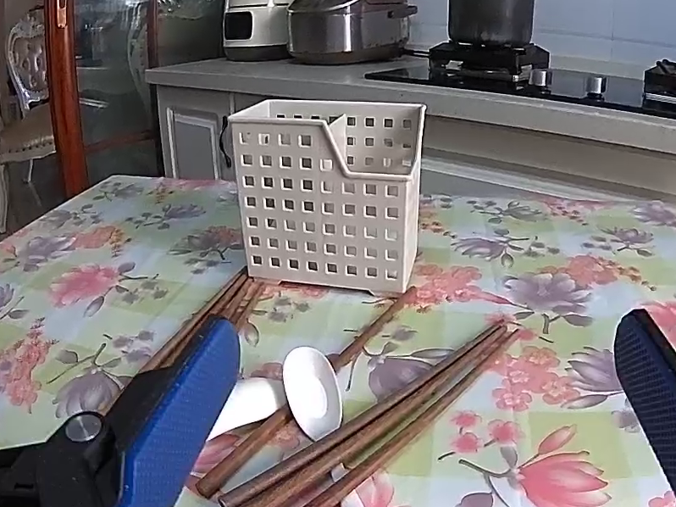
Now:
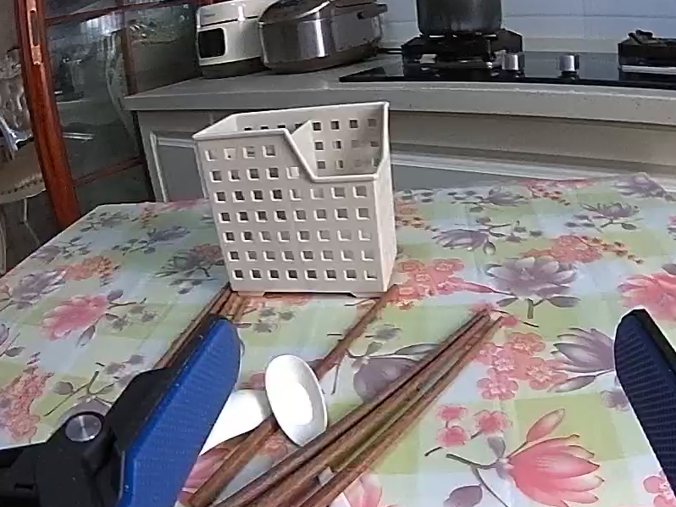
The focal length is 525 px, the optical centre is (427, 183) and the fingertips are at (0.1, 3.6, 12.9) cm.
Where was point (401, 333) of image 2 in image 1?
[417, 336]
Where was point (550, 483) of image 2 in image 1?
[559, 496]
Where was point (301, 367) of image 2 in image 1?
[319, 360]
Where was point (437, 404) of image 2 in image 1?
[452, 410]
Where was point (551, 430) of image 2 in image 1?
[562, 444]
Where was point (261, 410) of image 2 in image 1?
[274, 400]
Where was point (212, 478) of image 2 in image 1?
[221, 464]
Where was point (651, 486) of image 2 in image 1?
[655, 506]
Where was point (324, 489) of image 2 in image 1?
[337, 485]
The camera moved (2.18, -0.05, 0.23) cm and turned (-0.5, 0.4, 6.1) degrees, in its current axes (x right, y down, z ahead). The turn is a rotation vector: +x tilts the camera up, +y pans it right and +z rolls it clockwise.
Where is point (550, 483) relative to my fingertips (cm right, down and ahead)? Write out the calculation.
Same point in image 1: (559, 496)
Lens distortion: too large to triangulate
Estimated depth ≈ 23.6 cm
Right of the camera ≈ 6.4 cm
Down from the camera ≈ 15.7 cm
Offset = (right, down, depth) − fingertips = (6.4, 15.7, 23.6) − (0.1, 3.6, 12.9) = (6.3, 12.1, 10.7) cm
Would the fingertips close on that exact spot? no
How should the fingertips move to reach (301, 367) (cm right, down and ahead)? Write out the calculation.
Same point in image 1: (319, 360)
Lens distortion: too large to triangulate
Estimated depth ≈ 30.7 cm
Right of the camera ≈ -7.9 cm
Down from the camera ≈ 11.5 cm
Offset = (right, down, depth) − fingertips = (-7.9, 11.5, 30.7) − (0.1, 3.6, 12.9) = (-8.0, 7.9, 17.8) cm
Would the fingertips close on that exact spot? no
